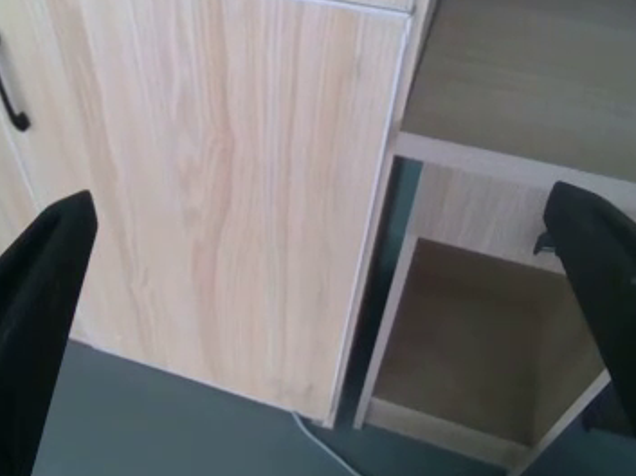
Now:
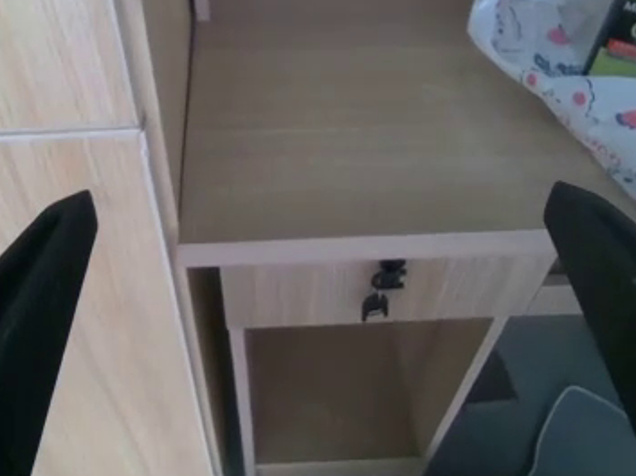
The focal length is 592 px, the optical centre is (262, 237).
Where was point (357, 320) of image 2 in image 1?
[527, 258]
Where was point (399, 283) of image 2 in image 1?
hidden
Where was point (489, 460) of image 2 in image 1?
out of view
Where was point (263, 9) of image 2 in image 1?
out of view
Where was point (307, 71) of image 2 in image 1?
[544, 31]
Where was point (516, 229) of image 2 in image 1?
out of view
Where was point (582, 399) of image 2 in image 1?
out of view
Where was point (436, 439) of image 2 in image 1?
[551, 434]
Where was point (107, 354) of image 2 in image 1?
[298, 222]
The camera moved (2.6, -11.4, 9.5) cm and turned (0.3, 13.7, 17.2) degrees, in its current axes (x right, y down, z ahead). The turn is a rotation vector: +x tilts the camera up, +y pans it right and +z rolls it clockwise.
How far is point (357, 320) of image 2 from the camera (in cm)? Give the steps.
In image 1: (527, 258)
Lens distortion: small
With the camera's turn undone = (527, 258) rotated by (-0.3, -13.7, -17.2) degrees = (368, 206)
Disparity in y = 206 − 320 = -114 px
Pixels from centre = 206 − 237 = -31 px
Depth = (focal length × move down − pixels from centre × move ahead) / disparity = (592 × (-11.4) − (-31) × 9.5) / (-114) = (-6748.8 − (-294.5)) / (-114) = -6454.3 / (-114) = 56.6 cm
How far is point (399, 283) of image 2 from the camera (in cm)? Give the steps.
In image 1: hidden, so can't triangulate
Depth ≈ 50.8 cm
